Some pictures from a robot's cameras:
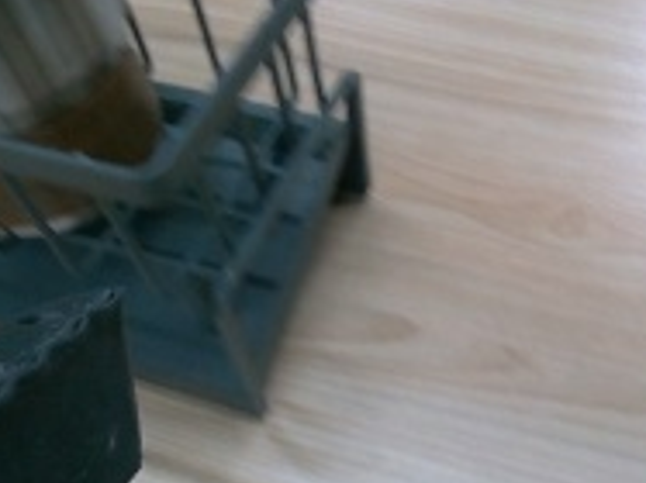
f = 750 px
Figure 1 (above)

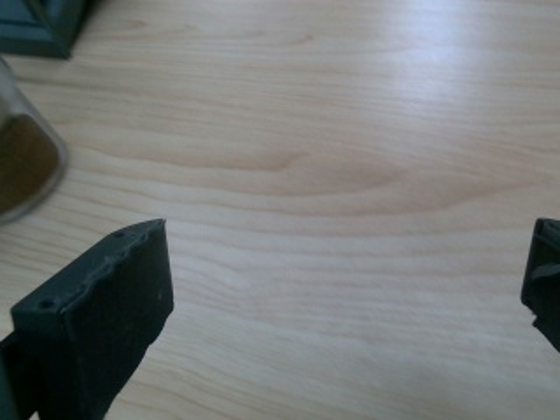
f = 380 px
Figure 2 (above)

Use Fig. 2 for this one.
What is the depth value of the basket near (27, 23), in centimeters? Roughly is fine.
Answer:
25 centimetres
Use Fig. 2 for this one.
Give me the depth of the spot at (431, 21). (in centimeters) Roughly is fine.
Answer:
24 centimetres
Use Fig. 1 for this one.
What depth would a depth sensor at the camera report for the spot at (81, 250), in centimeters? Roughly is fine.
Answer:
24 centimetres
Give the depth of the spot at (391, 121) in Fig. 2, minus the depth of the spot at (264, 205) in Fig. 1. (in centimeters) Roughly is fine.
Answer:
-3 centimetres
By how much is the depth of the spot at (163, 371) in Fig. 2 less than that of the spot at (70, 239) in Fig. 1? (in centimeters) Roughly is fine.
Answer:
9 centimetres
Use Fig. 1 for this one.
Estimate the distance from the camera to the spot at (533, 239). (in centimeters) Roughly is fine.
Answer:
25 centimetres
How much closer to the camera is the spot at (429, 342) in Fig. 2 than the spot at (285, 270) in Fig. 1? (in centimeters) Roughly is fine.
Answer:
9 centimetres
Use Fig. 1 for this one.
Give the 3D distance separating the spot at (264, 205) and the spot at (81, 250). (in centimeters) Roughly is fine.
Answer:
6 centimetres
